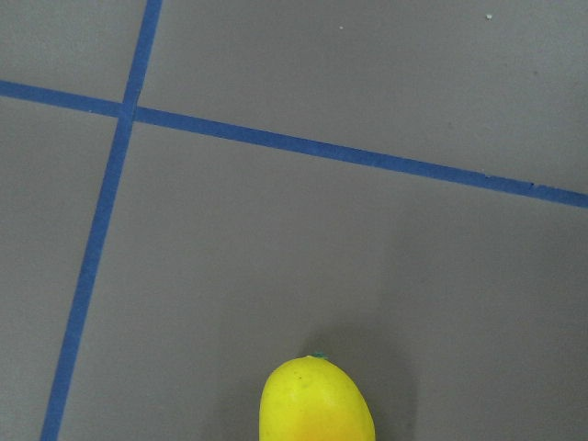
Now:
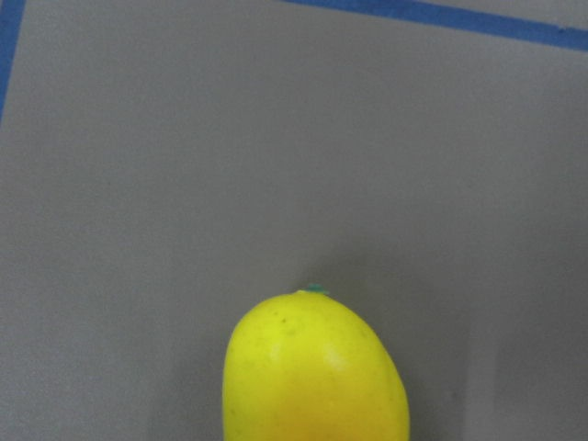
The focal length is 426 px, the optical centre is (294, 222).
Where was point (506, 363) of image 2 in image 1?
[444, 403]
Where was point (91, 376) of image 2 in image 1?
[163, 405]
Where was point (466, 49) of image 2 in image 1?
[422, 189]
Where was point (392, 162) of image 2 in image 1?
[371, 264]
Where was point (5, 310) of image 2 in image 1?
[106, 358]
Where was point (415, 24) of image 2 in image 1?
[389, 171]
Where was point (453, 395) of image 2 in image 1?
[408, 425]
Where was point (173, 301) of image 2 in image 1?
[220, 355]
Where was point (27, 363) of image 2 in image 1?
[119, 396]
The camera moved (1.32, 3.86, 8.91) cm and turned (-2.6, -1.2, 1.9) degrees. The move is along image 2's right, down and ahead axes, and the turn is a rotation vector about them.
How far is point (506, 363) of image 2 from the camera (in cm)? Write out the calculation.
In image 1: (444, 403)
Lens distortion: small
With the camera's turn undone = (444, 403) rotated by (2.6, 1.2, -1.9) degrees = (457, 377)
Parallax in x = 457 − 506 = -49 px
Pixels from centre = 457 − 294 = 163 px
Depth = (focal length × move right − pixels from centre × move ahead) ÷ parallax = (426 × 1.32 − 163 × 8.91) ÷ (-49) = (562.32 − 1452.33) ÷ (-49) = -890.01 ÷ (-49) = 18.2 cm
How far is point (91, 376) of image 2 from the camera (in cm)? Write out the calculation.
In image 1: (163, 405)
Lens distortion: small
With the camera's turn undone = (163, 405) rotated by (2.6, 1.2, -1.9) degrees = (181, 385)
Parallax in x = 181 − 91 = 90 px
Pixels from centre = 181 − 294 = -113 px
Depth = (focal length × move right − pixels from centre × move ahead) ÷ parallax = (426 × 1.32 − (-113) × 8.91) ÷ 90 = (562.32 − (-1006.83)) ÷ 90 = 1569.15 ÷ 90 = 17.4 cm
